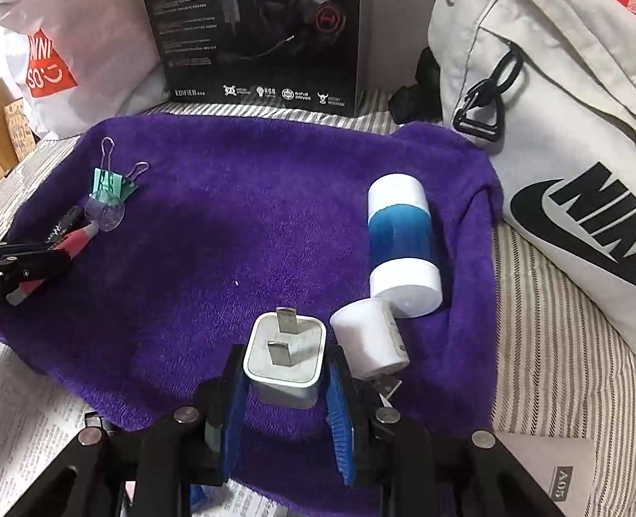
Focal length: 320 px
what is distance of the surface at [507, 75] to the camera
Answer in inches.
5.5 in
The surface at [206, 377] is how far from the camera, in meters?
0.144 m
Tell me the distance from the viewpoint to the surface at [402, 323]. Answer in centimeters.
16.2 cm
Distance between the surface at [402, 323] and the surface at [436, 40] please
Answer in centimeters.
23.9 cm
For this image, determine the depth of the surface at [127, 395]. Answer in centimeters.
13.6 cm
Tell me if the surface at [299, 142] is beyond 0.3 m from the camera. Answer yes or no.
no
